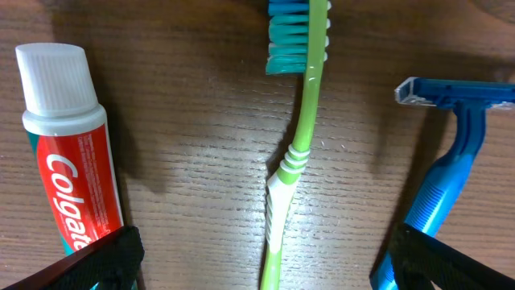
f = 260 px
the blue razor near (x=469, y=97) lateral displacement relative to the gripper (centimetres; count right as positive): +6.9
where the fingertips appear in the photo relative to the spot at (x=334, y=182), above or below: below
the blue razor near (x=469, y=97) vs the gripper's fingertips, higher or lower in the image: higher
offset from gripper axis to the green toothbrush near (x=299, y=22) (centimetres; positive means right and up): +1.3, +7.1
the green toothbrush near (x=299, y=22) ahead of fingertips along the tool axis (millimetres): 13
